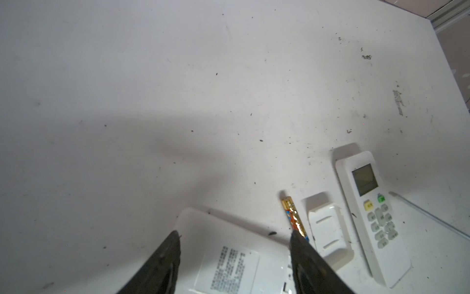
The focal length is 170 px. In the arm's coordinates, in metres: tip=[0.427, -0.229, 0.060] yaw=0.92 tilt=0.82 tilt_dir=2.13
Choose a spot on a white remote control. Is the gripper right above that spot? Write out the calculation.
White remote control: at (363, 185)
Where the gripper would land: (217, 229)
Gap right in the picture: about 0.170 m
Gap up in the picture: about 0.033 m
Picture right, in the arm's axes = (cos(yaw), sin(yaw)) = (cos(0.92), sin(0.92)) = (0.606, 0.796)
Picture up, in the arm's axes = (-sin(yaw), cos(yaw)) = (-0.796, 0.606)
Move = gap right * picture right + gap up * picture up = 0.170 * (0.606, 0.796) + 0.033 * (-0.796, 0.606) = (0.077, 0.155) m
Target = tip + move = (0.427, -0.229) + (0.077, 0.155) = (0.504, -0.074) m
Distance to move = sqrt(0.077^2 + 0.155^2) = 0.173 m
Lined up (within 0.02 m)? 0.173 >= 0.02, so no
